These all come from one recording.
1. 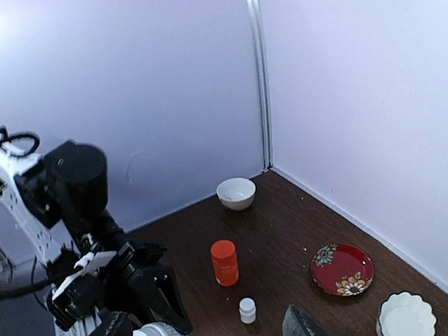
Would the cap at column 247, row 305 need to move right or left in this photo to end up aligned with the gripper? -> left
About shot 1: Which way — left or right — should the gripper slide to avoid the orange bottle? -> left
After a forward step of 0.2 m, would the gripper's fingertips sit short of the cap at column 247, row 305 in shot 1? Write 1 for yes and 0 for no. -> 1
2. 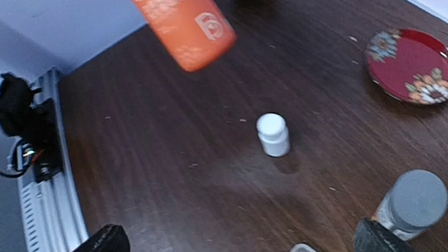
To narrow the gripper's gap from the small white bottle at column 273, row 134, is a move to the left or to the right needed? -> right
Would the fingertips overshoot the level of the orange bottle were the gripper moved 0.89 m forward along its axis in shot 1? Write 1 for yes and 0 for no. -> 1
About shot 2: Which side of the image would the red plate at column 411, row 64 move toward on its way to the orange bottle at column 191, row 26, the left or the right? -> left
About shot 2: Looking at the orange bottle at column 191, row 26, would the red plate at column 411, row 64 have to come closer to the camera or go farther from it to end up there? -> closer
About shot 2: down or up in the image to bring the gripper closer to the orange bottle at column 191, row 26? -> up
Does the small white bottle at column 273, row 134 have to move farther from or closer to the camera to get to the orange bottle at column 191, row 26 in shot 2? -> closer
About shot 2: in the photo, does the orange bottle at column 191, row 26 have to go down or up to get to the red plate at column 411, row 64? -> down
